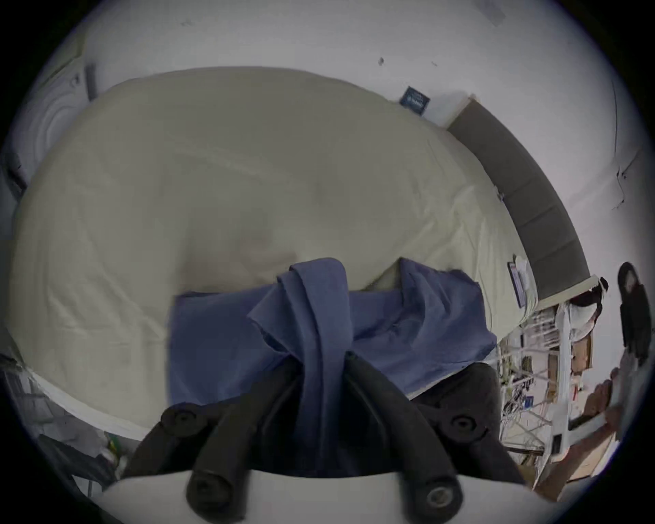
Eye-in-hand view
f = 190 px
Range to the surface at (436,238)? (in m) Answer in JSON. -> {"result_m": 0.330}
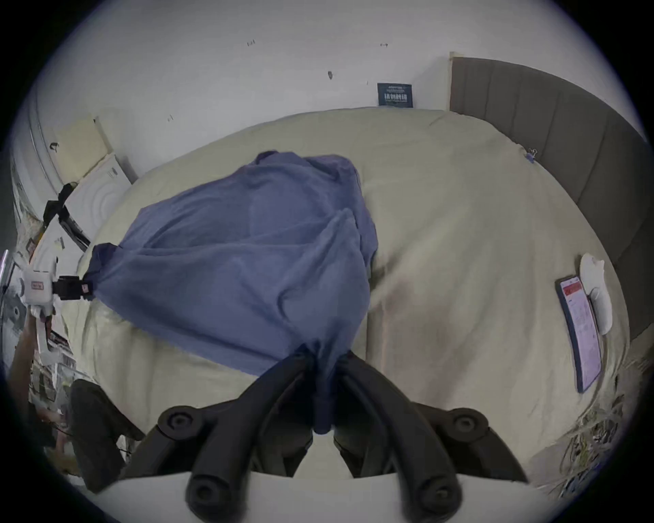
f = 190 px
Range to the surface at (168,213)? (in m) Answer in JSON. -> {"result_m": 0.315}
